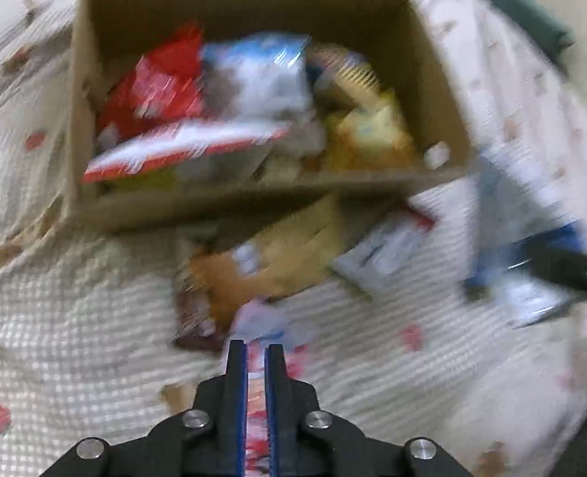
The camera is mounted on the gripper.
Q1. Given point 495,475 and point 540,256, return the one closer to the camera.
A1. point 540,256

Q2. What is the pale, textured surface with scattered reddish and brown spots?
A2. It is a patterned cloth with a woven-looking texture.

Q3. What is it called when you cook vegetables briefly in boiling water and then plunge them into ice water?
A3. Blanching

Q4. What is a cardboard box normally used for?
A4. It is normally used for storing or carrying things.

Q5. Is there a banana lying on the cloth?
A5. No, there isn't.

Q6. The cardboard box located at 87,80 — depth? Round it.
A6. 18 cm

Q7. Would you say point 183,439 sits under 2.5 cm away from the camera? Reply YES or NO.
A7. NO

